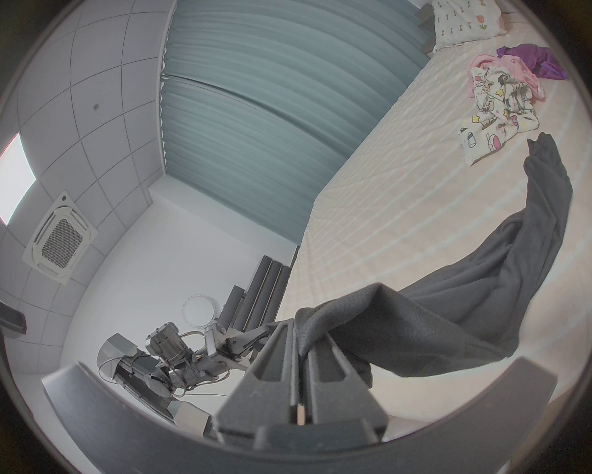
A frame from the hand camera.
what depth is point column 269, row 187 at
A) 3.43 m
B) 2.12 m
B)
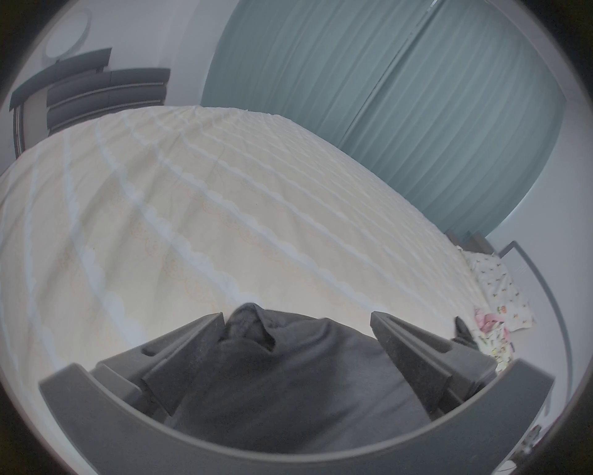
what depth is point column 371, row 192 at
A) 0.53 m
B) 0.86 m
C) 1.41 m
A)
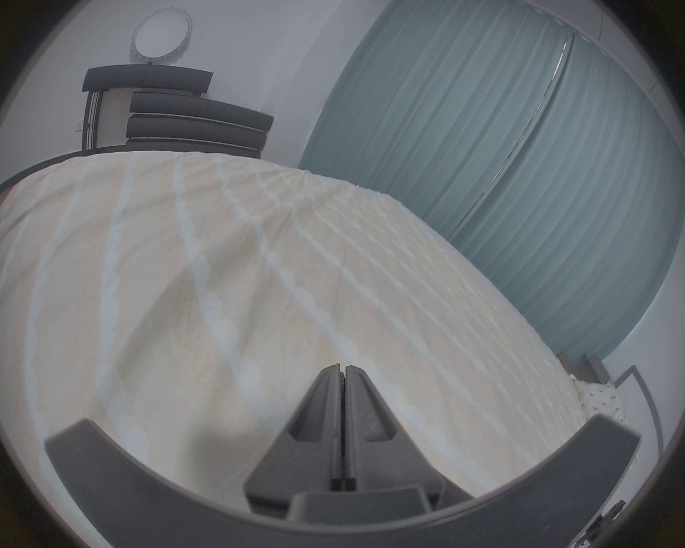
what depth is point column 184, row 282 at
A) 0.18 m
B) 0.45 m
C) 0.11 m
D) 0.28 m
C)
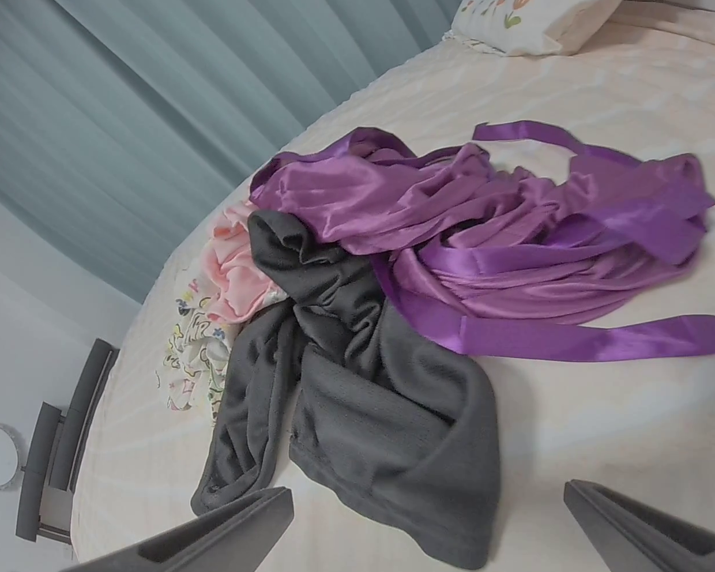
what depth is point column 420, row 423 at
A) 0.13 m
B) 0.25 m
A)
